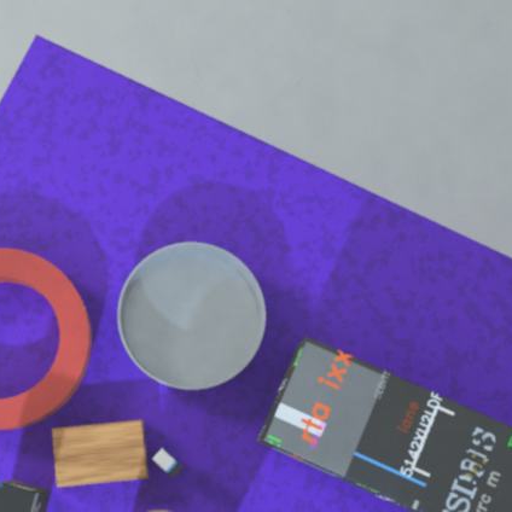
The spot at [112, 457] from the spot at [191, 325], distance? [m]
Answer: approx. 0.097 m
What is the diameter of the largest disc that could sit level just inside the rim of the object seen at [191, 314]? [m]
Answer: approx. 0.088 m
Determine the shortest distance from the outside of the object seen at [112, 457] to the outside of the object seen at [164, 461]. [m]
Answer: approx. 0.005 m
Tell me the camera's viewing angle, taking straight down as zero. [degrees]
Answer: approx. 11 deg
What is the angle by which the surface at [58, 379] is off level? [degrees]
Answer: approx. 0 deg
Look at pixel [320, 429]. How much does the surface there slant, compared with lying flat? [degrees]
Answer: approx. 0 deg
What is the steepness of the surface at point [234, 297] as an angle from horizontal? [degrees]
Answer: approx. 0 deg
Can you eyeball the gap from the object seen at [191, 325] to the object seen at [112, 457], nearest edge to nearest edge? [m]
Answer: approx. 0.025 m
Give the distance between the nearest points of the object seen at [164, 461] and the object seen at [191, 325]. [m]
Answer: approx. 0.037 m
